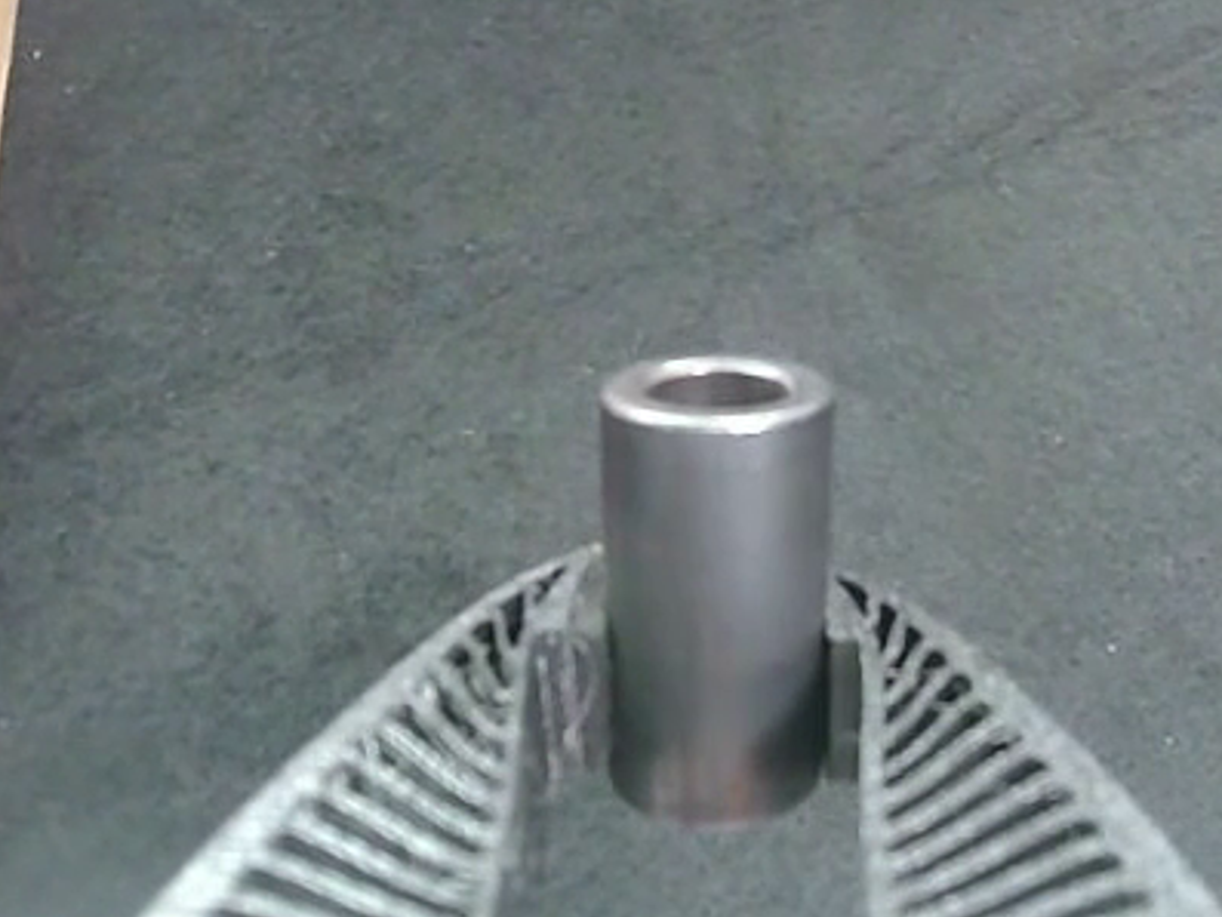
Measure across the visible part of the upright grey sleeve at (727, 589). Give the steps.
Real span ~ 1.8 cm
Opposite edges: (607, 589), (829, 589)
Span in pixels = 829 - 607 = 222 px
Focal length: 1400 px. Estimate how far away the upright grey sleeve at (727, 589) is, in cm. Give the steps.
Depth = focal length * real span / span in pixels = 1400 * 1.8 / 222 = 11.4 cm
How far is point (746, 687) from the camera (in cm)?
11.4
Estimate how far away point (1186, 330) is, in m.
0.21
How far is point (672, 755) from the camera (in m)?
0.12
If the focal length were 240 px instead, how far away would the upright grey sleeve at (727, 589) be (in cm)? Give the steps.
Depth = focal length * real span / span in pixels = 240 * 1.8 / 222 = 1.9 cm
